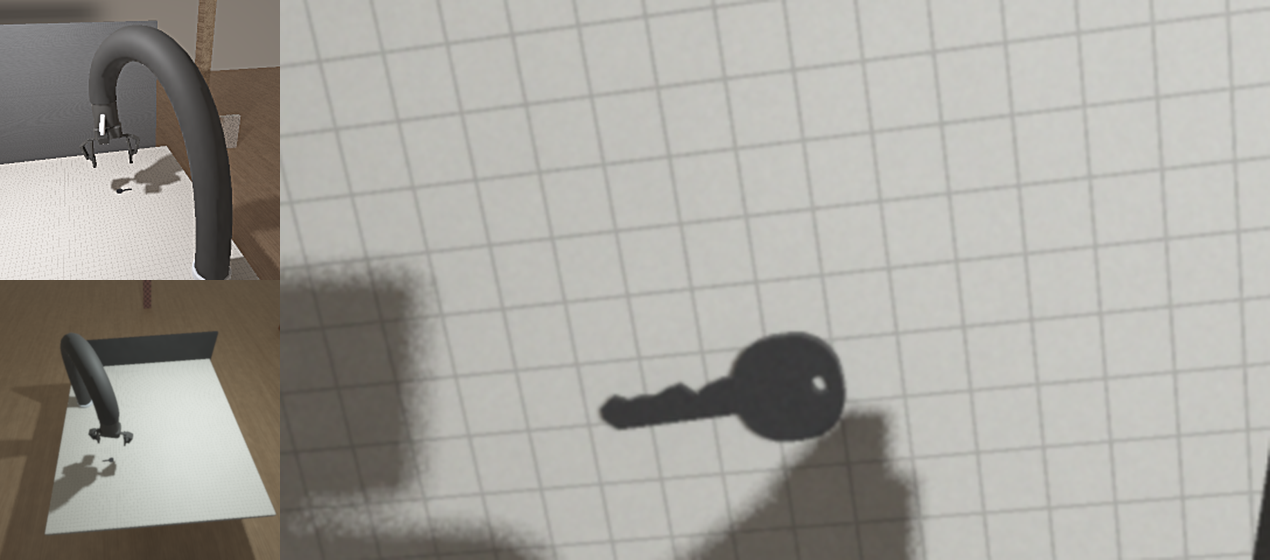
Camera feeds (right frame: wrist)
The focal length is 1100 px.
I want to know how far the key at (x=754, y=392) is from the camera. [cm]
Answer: 23.9
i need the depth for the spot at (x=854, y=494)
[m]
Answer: 0.244
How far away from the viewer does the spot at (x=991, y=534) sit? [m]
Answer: 0.241
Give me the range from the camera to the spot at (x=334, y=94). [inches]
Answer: 9.6
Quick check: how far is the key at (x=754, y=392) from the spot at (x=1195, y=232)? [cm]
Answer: 9.9
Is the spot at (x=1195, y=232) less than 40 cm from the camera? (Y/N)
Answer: Y
